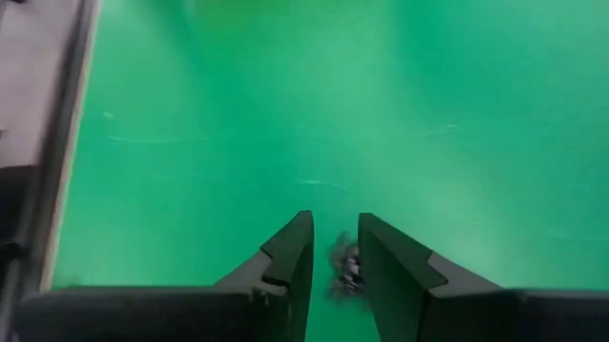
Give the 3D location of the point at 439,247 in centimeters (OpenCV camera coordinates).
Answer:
(5.4, 3.1, 12.5)

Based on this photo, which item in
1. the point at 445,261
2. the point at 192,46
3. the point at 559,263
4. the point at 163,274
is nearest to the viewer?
the point at 445,261

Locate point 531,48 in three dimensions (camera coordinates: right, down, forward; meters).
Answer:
(0.112, -0.062, 0.152)

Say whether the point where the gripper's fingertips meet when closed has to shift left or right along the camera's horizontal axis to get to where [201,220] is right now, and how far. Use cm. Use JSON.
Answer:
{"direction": "left", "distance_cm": 6.4}

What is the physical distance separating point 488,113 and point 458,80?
2.3 cm

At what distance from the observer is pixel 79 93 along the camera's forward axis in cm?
21.4

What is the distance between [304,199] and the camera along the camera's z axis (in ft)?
0.481

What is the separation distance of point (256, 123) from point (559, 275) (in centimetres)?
14.9

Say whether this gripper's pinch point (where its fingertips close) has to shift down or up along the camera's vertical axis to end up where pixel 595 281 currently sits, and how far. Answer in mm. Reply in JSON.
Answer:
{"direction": "down", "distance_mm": 21}

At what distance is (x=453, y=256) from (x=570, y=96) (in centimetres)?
9.3

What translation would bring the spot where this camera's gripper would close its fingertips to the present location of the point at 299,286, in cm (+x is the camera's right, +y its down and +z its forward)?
(-1.2, 0.8, -3.7)

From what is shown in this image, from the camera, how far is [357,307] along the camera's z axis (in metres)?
0.123

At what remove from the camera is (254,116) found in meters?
0.173

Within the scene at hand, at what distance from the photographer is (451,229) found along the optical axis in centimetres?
12.7

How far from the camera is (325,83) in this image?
171 mm

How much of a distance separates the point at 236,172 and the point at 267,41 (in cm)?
9.0

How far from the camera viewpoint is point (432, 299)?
5.5 centimetres

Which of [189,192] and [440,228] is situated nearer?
[440,228]

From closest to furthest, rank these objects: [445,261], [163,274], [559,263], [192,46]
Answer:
[445,261], [559,263], [163,274], [192,46]

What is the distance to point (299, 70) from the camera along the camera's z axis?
0.588 feet

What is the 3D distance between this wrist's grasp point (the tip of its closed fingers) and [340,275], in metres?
0.032

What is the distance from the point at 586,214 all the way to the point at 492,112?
0.055m

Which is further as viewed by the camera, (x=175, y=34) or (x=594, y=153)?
(x=175, y=34)

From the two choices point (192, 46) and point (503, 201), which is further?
point (192, 46)

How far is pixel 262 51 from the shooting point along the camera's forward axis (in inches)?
7.56

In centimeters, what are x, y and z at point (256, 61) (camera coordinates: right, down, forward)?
(-3.1, -6.8, 19.0)

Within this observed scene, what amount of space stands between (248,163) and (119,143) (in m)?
0.090
